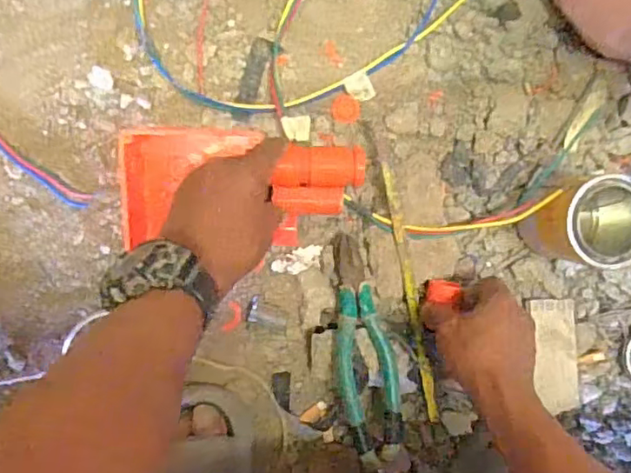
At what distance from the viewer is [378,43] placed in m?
0.594

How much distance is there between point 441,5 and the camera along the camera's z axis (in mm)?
590

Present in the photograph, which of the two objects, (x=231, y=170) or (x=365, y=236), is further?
(x=365, y=236)

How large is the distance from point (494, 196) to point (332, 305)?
0.203m

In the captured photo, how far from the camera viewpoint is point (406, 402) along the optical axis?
601 mm

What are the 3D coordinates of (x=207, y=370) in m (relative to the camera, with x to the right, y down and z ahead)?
(-0.107, 0.133, 0.573)

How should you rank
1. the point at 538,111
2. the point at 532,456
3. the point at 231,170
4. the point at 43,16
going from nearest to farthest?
the point at 532,456 < the point at 231,170 < the point at 43,16 < the point at 538,111

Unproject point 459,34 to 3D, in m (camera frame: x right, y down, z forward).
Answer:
(0.149, -0.209, 0.598)

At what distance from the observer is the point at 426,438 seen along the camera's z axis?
23.70 inches

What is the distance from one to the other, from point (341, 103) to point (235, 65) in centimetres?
11.1

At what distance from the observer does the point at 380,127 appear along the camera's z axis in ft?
1.927

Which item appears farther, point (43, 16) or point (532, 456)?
point (43, 16)

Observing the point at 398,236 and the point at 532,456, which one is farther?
the point at 398,236

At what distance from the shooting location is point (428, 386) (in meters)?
0.585

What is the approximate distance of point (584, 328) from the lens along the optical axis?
0.606 m

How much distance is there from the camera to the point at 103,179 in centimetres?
56.2

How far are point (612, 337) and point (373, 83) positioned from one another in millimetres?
363

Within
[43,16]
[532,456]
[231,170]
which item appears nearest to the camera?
[532,456]

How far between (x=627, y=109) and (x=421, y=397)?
1.223 feet

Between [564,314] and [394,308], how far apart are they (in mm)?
176

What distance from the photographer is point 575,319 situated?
604 mm

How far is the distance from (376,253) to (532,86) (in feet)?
0.798

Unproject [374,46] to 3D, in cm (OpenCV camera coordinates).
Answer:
(6.0, -19.5, 59.4)
